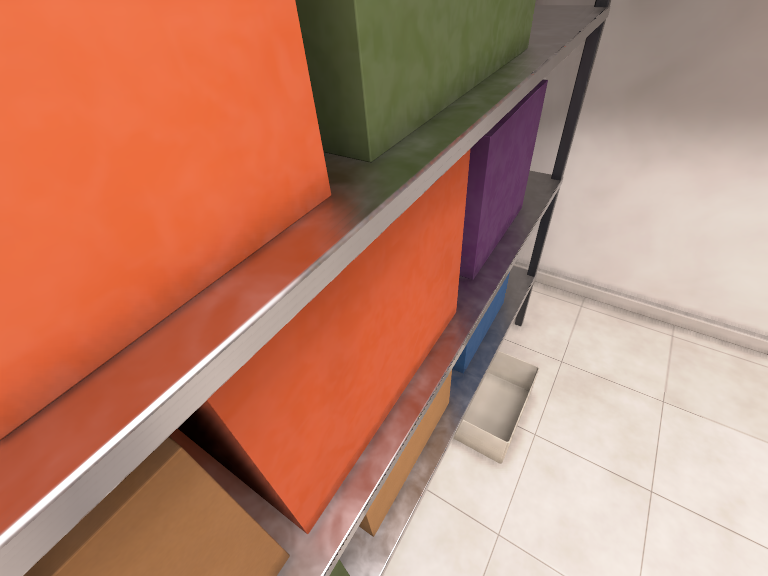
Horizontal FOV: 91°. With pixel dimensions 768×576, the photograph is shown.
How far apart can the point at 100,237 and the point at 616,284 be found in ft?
6.998

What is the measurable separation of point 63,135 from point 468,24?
497mm

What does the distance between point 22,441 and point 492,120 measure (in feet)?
1.857

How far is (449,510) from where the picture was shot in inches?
51.68

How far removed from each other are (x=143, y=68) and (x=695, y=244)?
6.539ft

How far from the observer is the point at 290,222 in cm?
33.1

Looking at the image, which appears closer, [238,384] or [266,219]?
[266,219]

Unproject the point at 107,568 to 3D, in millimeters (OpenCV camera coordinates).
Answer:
(-215, 218, 293)

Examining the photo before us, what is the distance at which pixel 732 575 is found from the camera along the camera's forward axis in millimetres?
1132

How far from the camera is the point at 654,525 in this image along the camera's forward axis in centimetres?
123.8

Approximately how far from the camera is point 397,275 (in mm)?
557

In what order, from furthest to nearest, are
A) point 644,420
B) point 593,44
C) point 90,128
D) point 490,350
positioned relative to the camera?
point 644,420
point 490,350
point 593,44
point 90,128

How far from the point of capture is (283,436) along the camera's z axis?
1.434 ft

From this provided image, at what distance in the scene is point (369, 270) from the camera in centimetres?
48.0

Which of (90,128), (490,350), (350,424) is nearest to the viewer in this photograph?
(90,128)

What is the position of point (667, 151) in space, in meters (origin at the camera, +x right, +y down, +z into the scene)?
(1.084, -0.522, 1.438)

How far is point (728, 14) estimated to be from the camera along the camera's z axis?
1.147 meters

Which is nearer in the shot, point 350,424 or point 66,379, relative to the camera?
point 66,379

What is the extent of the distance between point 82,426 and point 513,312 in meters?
1.478

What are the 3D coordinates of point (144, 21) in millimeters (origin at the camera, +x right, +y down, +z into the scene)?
(-123, -137, 193)

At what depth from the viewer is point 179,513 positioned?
340 mm

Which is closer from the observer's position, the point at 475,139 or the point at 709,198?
the point at 475,139

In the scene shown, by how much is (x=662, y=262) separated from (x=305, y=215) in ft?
6.222
